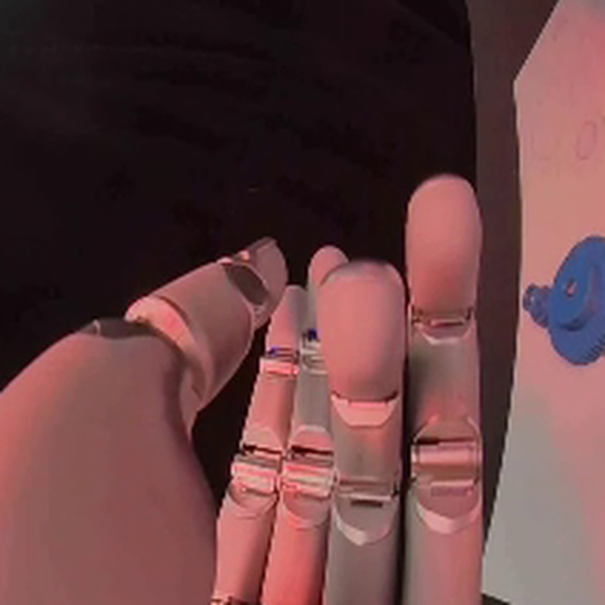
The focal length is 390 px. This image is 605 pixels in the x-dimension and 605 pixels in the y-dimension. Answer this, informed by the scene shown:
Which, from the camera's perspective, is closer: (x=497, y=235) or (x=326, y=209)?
(x=497, y=235)

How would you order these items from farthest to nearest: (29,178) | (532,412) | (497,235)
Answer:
(29,178), (497,235), (532,412)

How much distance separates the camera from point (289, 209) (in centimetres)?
67.2

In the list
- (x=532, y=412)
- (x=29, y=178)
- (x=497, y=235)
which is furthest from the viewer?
(x=29, y=178)

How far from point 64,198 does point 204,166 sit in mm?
278

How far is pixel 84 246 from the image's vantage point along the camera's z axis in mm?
625

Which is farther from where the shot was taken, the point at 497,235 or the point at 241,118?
the point at 241,118

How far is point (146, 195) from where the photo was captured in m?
0.663

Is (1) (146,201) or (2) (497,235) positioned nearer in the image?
(2) (497,235)

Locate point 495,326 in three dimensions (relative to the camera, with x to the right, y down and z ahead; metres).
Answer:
(0.175, 0.012, 0.340)

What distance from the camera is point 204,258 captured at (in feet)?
2.083

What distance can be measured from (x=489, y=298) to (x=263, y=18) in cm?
69.4

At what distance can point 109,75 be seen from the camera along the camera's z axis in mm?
738

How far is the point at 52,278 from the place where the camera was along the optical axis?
1.980 feet

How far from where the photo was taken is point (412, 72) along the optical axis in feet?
2.523

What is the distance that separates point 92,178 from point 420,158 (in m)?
0.614

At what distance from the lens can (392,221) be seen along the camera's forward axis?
0.677 metres

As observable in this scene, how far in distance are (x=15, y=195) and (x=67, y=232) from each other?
0.166 metres

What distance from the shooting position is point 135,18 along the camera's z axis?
788 mm

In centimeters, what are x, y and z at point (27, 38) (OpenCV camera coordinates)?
(-65.9, -59.9, 77.5)

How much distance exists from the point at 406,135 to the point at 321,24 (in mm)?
275

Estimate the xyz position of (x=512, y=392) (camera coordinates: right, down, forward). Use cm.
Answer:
(16.7, 4.9, 28.9)

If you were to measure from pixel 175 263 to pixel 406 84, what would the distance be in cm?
53.8
